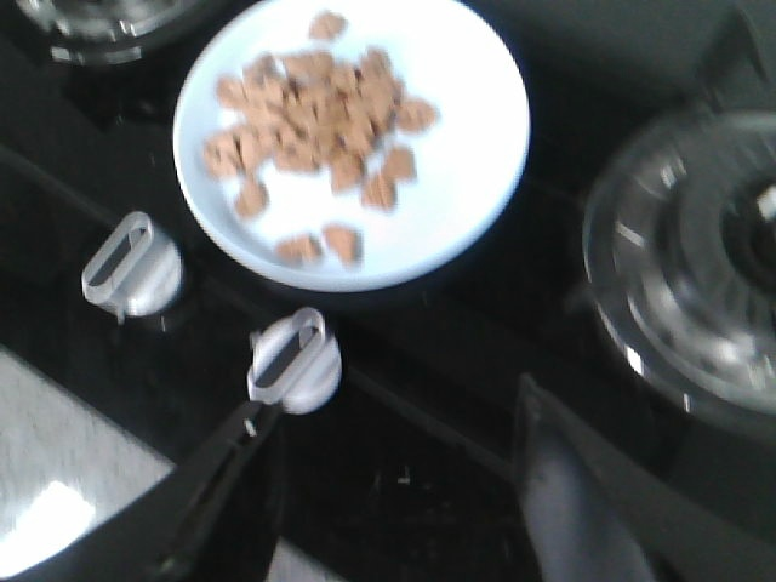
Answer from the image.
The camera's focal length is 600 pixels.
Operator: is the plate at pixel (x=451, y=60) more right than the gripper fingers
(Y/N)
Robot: Y
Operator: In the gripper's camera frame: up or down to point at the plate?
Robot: Up
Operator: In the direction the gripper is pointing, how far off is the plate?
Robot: 0.264 m
